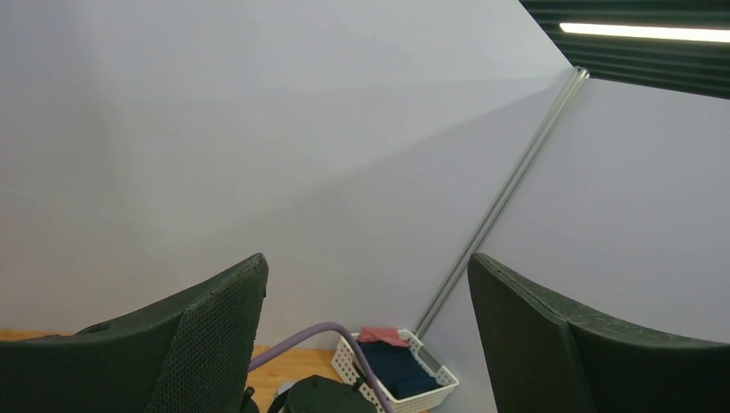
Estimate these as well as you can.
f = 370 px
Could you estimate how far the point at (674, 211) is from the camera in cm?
74.7
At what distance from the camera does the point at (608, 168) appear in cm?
86.1
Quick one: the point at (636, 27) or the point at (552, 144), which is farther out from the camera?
point at (636, 27)
